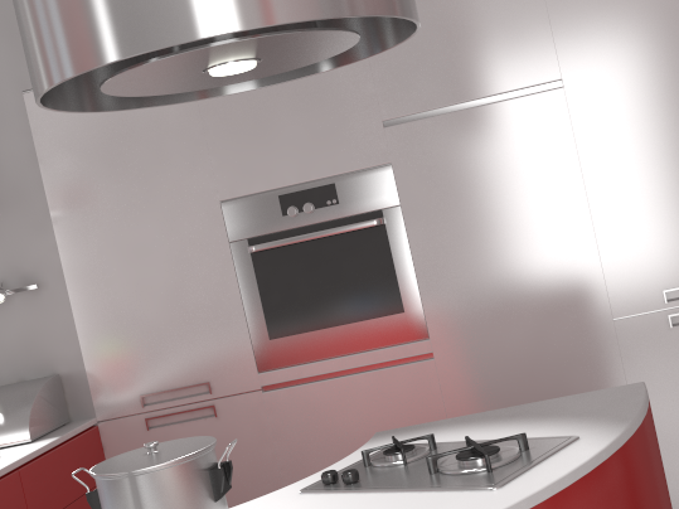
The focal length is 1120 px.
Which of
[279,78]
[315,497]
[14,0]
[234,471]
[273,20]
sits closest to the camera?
[273,20]

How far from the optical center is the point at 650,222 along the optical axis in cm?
355

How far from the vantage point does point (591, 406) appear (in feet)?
7.49

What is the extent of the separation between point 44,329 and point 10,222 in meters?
0.39

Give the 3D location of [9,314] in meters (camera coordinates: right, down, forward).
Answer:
(-1.15, 0.21, 3.96)

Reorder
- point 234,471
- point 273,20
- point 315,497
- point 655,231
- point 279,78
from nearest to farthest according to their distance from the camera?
point 273,20, point 315,497, point 279,78, point 655,231, point 234,471

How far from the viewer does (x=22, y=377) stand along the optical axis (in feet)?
13.0

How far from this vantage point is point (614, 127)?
11.7 ft

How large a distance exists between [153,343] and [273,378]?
439mm

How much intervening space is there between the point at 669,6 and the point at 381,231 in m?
1.17

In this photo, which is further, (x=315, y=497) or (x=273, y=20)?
(x=315, y=497)

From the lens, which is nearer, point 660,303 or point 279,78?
point 279,78

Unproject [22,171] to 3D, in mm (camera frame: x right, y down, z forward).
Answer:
(-1096, -286, 3913)

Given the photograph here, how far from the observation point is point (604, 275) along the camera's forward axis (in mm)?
3589

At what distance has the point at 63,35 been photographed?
164 centimetres

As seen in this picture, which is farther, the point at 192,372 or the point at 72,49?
the point at 192,372

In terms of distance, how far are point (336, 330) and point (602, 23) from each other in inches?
52.3

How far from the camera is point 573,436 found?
2.04m

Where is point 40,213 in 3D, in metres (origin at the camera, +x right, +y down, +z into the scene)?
(-1.03, -0.14, 3.91)

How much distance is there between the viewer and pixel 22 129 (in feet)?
12.8

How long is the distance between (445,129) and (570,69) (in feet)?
1.46

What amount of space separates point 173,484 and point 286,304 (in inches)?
86.3

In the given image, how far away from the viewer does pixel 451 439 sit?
2.28m
